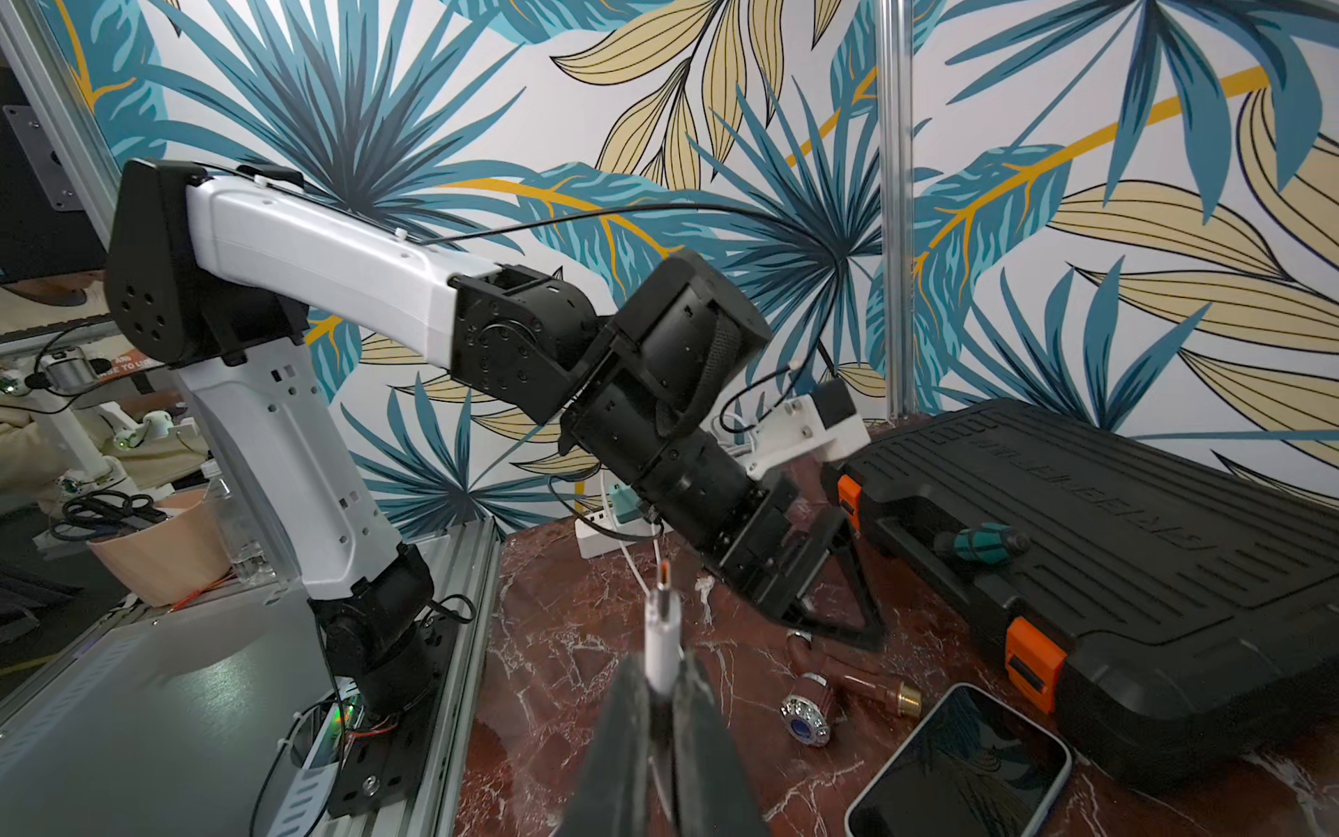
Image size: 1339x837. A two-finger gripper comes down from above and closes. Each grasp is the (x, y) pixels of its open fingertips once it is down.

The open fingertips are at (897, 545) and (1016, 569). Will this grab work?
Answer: No

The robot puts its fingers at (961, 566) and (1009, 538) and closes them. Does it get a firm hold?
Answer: Yes

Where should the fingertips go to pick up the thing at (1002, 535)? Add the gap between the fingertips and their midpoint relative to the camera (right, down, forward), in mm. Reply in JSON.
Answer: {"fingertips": [[937, 545], [1064, 567]], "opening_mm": 82, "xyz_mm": [268, 106, 372]}

